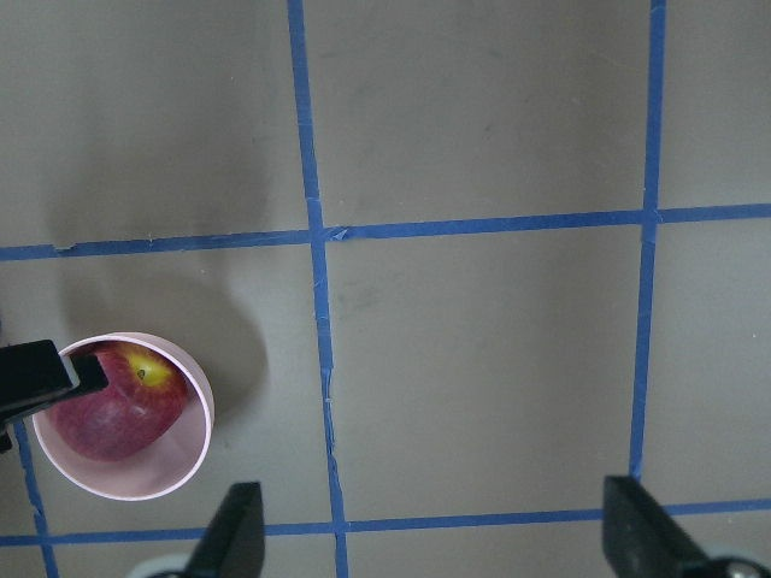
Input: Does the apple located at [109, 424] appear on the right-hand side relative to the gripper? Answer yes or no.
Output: No.
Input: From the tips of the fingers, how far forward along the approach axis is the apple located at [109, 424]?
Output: 20.3 cm.
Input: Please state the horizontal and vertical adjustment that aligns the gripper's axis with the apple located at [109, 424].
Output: 19.7 cm left; 5.0 cm down.
